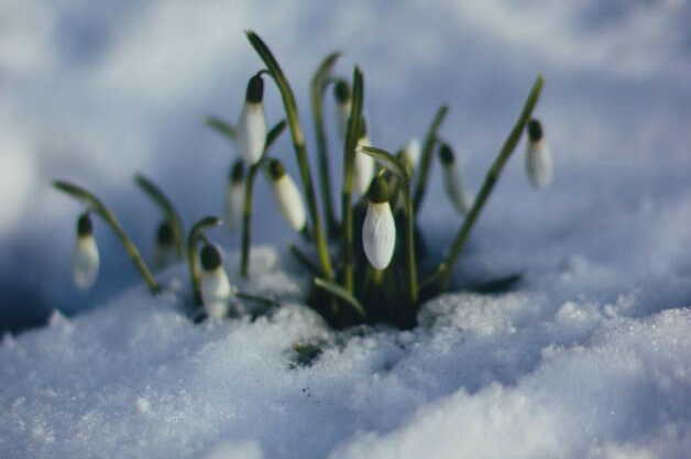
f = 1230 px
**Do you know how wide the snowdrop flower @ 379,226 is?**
Around 8 millimeters.

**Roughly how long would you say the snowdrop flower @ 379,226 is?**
Around 24 millimeters.

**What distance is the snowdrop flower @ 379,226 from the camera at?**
Around 311 millimeters.

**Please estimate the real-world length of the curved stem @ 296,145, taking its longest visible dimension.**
Around 68 millimeters.

